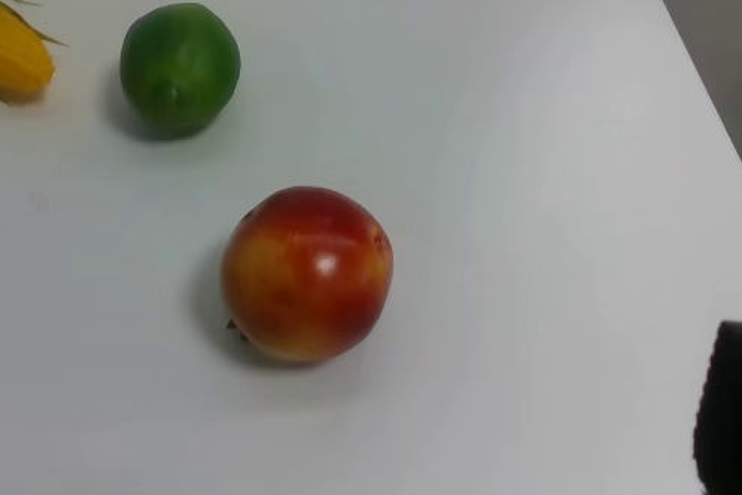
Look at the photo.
Q1. Is the strip of image to the left of the lime narrower than the strip to its right?
A1. Yes.

Q2. If I widen the canvas only on the side where the lime lies relative to the gripper, do I extend the right or left edge?
A2. Left.

